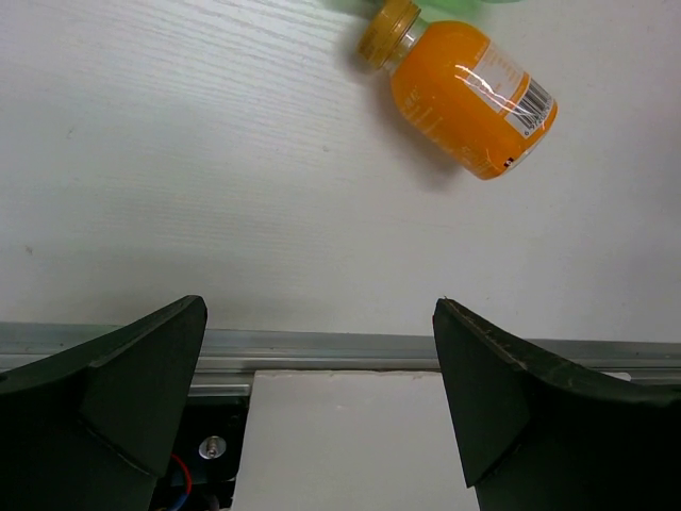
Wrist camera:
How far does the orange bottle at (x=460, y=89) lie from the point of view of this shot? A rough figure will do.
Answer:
The camera is 9 in from the orange bottle at (x=460, y=89).
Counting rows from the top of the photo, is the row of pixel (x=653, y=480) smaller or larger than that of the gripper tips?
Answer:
The row number is larger for pixel (x=653, y=480).
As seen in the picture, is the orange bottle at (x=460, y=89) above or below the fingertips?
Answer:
The orange bottle at (x=460, y=89) appears above the fingertips in the picture.
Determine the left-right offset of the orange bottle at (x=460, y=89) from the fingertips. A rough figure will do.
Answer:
From here, 3 in to the right.
